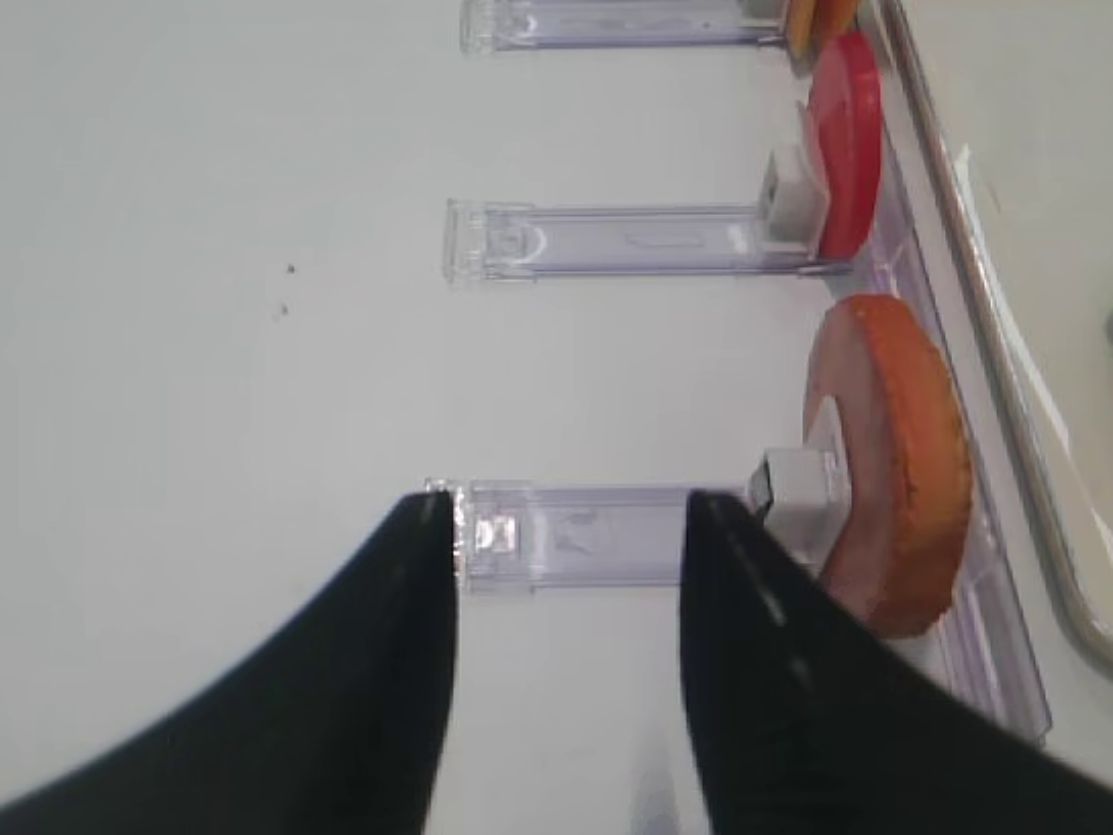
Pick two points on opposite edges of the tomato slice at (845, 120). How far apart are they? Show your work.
True size ≈ 7.7 cm
Opposite edges: (840, 38), (855, 254)
Size in pixels = √((855 − 840)² + (254 − 38)²) = 217 px
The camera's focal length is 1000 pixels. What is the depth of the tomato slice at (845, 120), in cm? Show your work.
Distance from the camera = focal length × true size ÷ size in pixels = 1000 × 7.7 ÷ 217 = 35.5 cm
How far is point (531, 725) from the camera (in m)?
0.30
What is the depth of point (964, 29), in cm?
47.4
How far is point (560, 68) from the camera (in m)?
0.47
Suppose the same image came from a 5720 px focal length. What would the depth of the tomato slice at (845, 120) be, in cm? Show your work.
Distance from the camera = focal length × true size ÷ size in pixels = 5720 × 7.7 ÷ 217 = 203.0 cm
